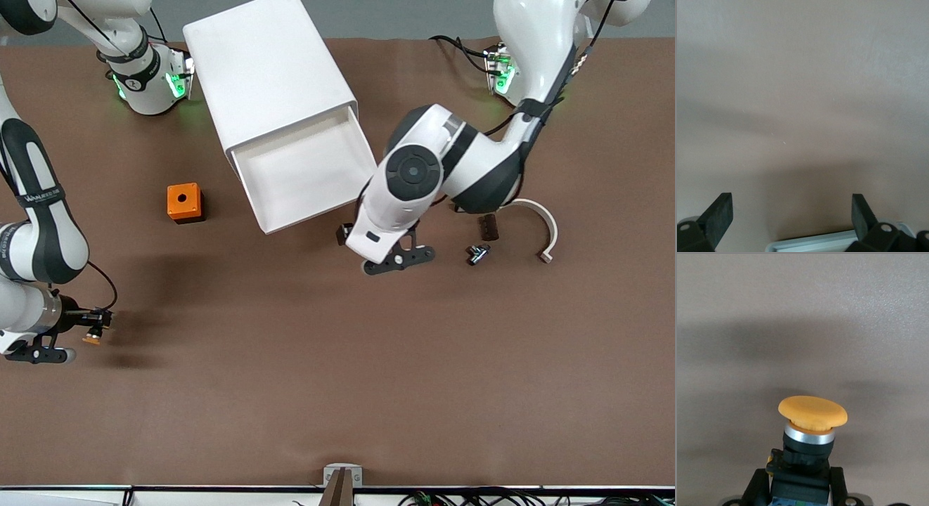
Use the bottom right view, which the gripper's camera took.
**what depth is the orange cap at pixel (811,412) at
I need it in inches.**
about 5.9 inches

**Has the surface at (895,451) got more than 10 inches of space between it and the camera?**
no

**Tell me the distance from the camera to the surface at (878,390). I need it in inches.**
about 7.4 inches

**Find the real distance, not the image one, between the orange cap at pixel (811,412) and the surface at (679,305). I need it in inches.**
about 4.8 inches

